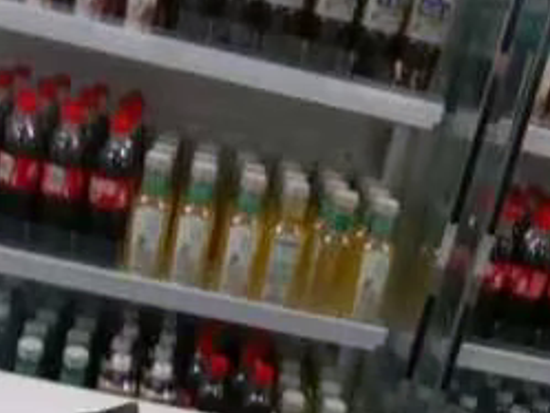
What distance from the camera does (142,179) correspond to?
3.679ft

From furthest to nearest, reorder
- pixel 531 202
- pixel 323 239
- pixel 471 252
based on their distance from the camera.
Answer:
1. pixel 531 202
2. pixel 323 239
3. pixel 471 252

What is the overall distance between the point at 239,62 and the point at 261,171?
0.598 ft

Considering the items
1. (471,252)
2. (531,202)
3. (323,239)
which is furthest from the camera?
(531,202)

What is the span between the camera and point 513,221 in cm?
117.1

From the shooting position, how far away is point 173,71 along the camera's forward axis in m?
1.363

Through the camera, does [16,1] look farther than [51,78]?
No

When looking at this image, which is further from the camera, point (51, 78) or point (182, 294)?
point (51, 78)

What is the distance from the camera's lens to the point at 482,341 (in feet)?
3.907

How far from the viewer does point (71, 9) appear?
109.0 cm

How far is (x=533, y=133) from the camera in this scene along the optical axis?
1.142 meters

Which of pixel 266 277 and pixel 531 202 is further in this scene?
pixel 531 202

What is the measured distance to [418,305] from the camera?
1080 mm

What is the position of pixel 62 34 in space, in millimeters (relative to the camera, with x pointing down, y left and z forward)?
(-248, 308, 1056)

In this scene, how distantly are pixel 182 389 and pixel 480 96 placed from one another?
2.113 feet

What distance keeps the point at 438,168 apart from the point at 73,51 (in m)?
0.695

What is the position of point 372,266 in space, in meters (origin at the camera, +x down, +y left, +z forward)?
(0.095, -0.152, 1.156)

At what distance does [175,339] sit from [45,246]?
294 millimetres

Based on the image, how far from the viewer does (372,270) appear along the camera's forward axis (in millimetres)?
1157

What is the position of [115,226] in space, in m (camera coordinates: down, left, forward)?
(0.031, 0.246, 1.116)

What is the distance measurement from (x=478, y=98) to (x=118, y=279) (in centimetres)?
58.4

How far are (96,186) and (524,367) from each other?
0.741 meters

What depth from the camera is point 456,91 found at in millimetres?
1100
